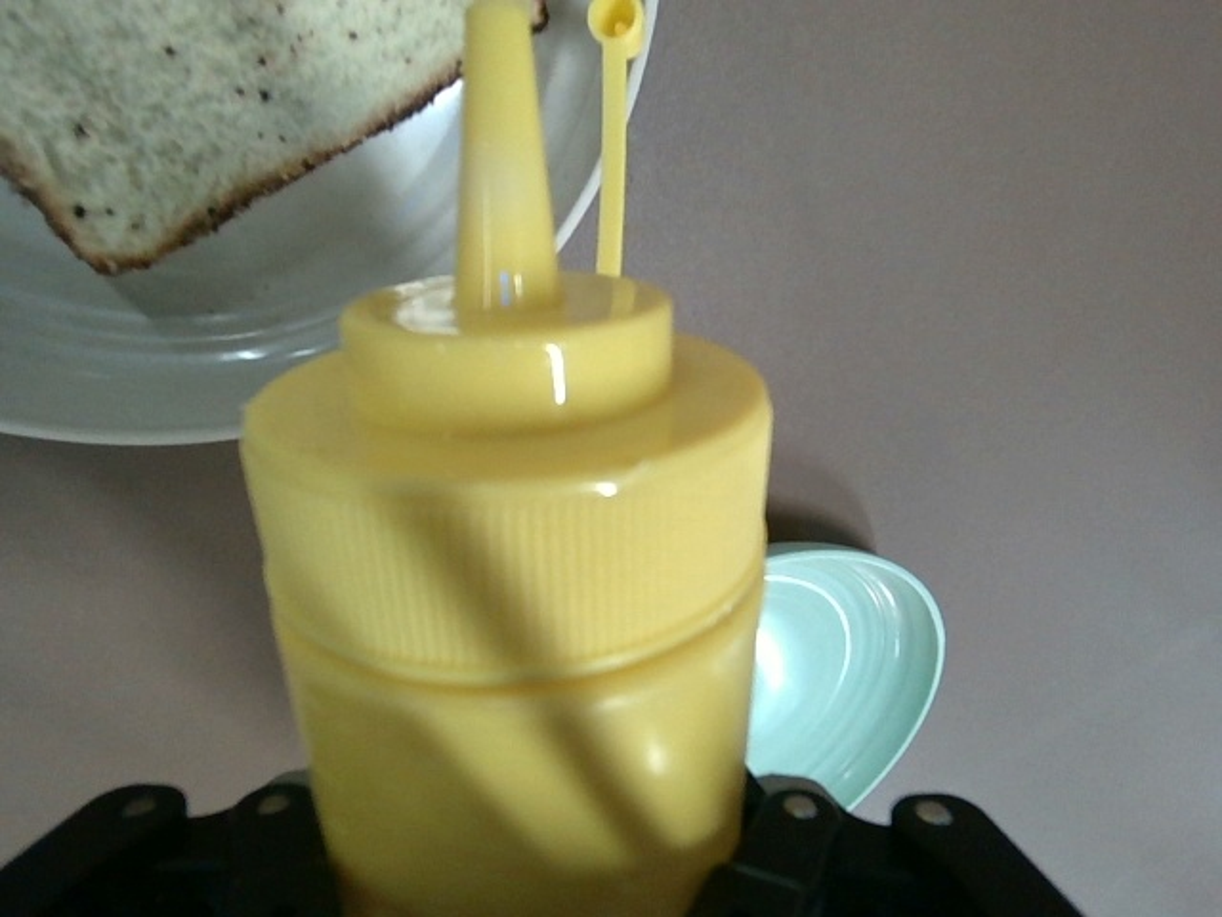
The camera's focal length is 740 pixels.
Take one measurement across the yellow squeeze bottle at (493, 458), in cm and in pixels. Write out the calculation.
Real size ~ 5.8 cm
Edge pixels: (243, 458), (766, 458)
Size in pixels = 766 - 243 = 523 px
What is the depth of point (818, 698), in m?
0.33
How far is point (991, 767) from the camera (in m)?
0.45
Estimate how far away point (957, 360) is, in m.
0.27
